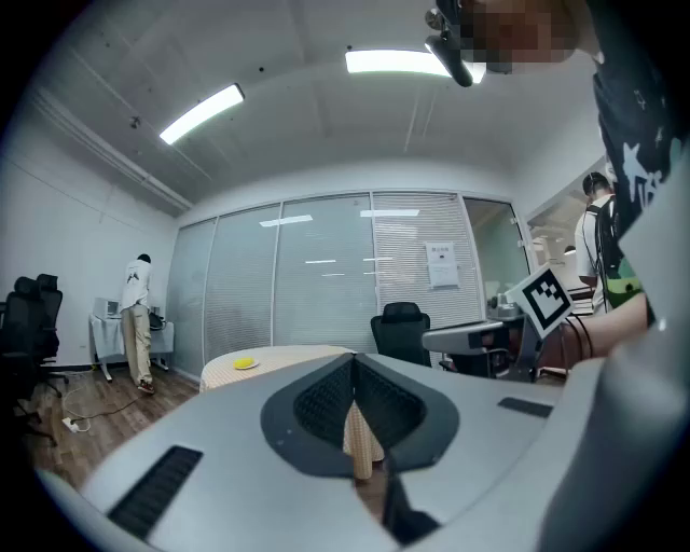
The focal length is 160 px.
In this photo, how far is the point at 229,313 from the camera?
1661 millimetres

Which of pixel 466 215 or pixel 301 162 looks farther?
pixel 301 162

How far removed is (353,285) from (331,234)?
23.61 inches

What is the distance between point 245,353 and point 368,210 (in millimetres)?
1778

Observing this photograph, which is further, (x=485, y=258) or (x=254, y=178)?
(x=254, y=178)

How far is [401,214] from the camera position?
1.68 meters

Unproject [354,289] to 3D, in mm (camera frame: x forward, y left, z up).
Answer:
(1577, -58, -131)

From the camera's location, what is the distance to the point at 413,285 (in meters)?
1.52

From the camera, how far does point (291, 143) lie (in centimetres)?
206.8

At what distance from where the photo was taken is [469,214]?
166.1 cm

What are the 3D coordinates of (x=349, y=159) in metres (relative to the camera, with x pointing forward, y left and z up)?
(1.898, -0.022, 1.565)

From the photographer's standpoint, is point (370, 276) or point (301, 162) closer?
point (370, 276)

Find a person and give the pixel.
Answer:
(136, 319)

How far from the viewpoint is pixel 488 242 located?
160.4 cm

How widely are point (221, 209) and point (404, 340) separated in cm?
292.0

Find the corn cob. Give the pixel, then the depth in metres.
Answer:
(246, 363), 0.764 metres

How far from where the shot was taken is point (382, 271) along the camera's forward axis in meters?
1.58

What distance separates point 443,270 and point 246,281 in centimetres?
216.0

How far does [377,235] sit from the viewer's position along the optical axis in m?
1.66
